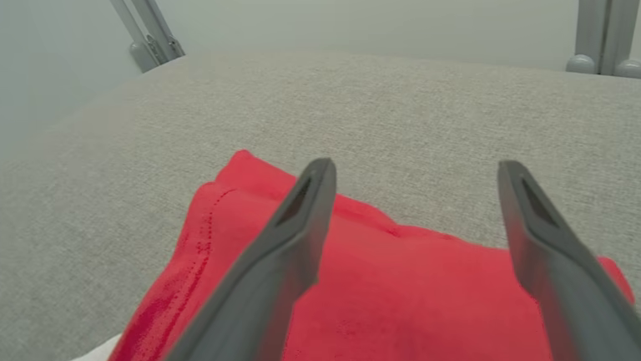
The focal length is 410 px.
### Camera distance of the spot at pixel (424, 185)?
Depth: 26.9cm.

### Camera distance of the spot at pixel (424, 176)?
Depth: 27.6cm.

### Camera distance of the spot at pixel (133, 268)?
Depth: 28.6cm.

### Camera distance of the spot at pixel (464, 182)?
Depth: 25.8cm.

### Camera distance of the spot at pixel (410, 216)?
Depth: 25.2cm.

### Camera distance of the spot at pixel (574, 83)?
Depth: 31.1cm.

